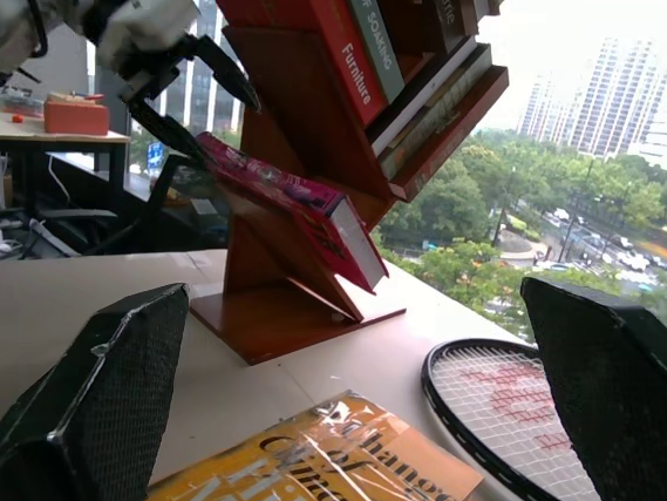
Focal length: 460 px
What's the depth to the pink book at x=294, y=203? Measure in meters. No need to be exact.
0.44 meters, roughly.
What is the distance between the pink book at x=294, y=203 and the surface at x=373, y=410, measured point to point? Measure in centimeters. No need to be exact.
roughly 21 centimeters
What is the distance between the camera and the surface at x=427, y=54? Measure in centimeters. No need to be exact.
The surface at x=427, y=54 sits about 54 centimeters away.
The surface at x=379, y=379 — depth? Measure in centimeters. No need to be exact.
It's 51 centimeters away.
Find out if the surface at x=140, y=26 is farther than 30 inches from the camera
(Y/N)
N.
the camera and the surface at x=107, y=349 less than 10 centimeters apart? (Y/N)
Y.
